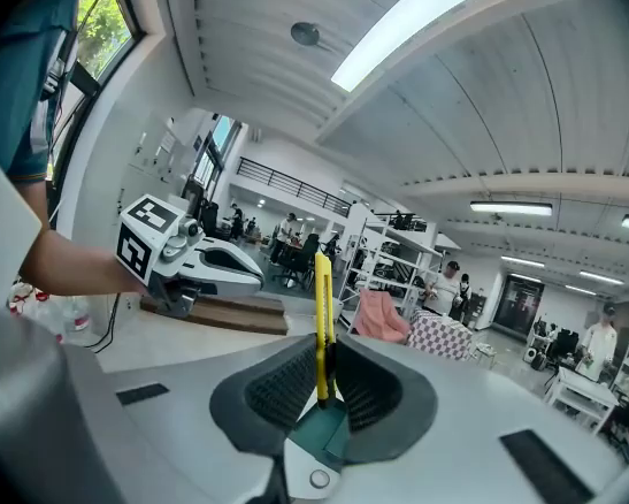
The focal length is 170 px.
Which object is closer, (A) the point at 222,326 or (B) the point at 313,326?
(A) the point at 222,326

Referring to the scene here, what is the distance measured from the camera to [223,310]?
2.319 metres

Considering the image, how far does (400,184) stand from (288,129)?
2.841m

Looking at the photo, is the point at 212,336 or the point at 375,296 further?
the point at 375,296

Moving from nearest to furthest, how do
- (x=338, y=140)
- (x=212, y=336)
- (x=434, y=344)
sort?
(x=212, y=336), (x=434, y=344), (x=338, y=140)

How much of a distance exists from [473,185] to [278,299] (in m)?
4.083

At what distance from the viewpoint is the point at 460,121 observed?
1.427 metres

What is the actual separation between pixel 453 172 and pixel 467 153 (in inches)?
23.94

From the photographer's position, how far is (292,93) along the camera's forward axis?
2.068 meters

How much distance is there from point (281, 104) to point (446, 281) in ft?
14.497

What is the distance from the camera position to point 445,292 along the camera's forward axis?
280.5 cm

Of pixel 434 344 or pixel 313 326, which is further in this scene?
pixel 313 326

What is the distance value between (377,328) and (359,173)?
3053 mm

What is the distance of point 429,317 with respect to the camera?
2430mm

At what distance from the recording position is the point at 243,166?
282.82 inches

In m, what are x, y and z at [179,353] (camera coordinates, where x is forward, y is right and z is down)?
(1.361, -1.351, 1.012)

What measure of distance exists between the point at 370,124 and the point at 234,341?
11.803 ft

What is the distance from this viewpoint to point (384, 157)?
294.7 centimetres

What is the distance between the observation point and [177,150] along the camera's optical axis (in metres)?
1.772

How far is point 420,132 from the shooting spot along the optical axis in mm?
1965

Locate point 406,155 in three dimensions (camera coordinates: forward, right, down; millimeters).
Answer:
(2634, 1642, -1738)

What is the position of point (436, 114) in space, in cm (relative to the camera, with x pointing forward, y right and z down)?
(152.6, 151.0, -173.8)

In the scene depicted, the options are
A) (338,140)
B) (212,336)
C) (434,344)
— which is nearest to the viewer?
(212,336)
